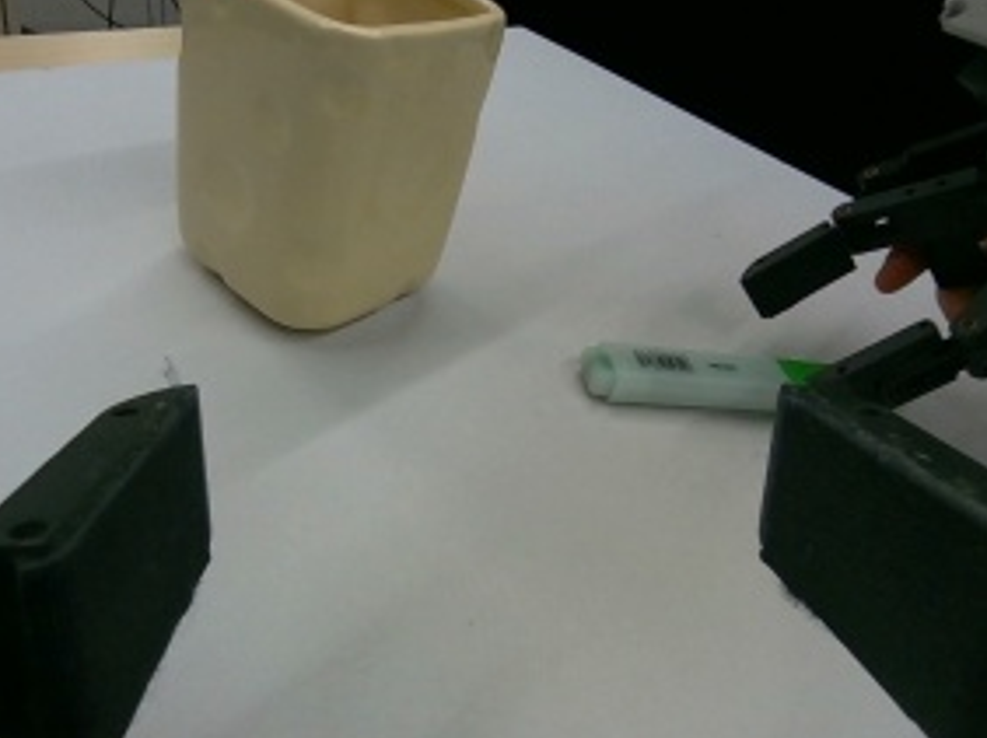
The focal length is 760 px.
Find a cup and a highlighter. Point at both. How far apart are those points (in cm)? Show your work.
Cup: at (337, 50), depth ≈ 20.4 cm
Highlighter: at (645, 375), depth ≈ 28.7 cm
Gap across the image ≈ 13.8 cm
Depth gap = 28.7 - 20.4 = 8.3 cm
Straight-line distance = √(gap across the image² + depth gap²) = √(13.8² + 8.3²) = 16.1 cm
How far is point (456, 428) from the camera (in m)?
0.261
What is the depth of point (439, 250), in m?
0.299
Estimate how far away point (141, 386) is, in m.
0.243
